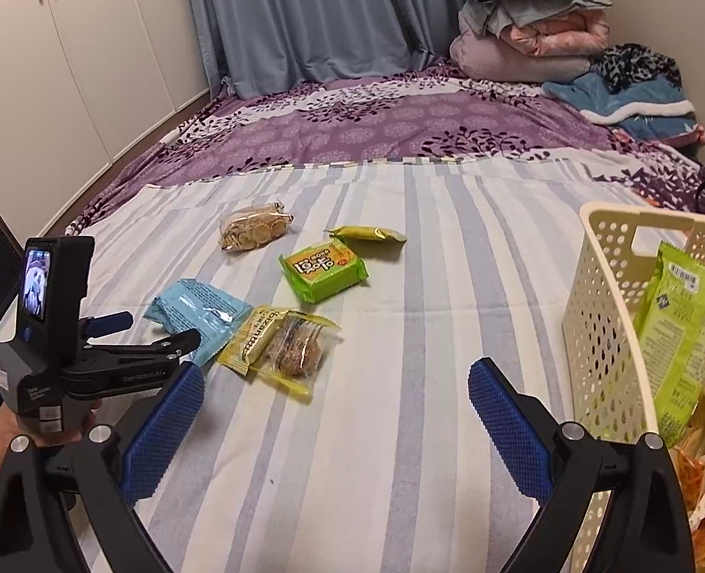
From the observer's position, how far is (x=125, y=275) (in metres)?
0.414

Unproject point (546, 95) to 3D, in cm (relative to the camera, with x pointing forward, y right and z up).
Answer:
(87.9, 69.6, 65.6)

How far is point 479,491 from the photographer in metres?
0.171

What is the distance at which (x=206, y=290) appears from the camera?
31.7cm

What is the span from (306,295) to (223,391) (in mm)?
114

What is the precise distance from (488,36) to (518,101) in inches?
13.77

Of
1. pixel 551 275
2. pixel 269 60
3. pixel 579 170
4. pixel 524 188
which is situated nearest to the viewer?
pixel 551 275

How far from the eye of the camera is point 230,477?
0.199 meters

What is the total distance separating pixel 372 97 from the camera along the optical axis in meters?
1.023

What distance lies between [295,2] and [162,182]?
3.214 feet

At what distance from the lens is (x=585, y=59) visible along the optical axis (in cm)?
77.8

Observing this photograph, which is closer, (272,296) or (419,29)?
(272,296)

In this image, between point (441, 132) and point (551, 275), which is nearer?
point (551, 275)

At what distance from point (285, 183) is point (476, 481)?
62.5 centimetres

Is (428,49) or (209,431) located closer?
(209,431)

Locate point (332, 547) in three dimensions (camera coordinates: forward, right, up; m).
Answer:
(0.158, -0.010, -0.162)

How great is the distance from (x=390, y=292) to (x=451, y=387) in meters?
0.110

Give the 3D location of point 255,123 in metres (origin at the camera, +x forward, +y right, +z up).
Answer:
(1.029, -0.338, 0.571)

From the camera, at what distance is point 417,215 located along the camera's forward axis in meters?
0.399

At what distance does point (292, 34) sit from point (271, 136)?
0.707 meters

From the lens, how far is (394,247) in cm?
35.3

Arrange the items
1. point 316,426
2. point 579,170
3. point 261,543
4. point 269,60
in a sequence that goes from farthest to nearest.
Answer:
point 269,60 > point 579,170 > point 316,426 > point 261,543

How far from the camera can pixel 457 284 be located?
0.298 m
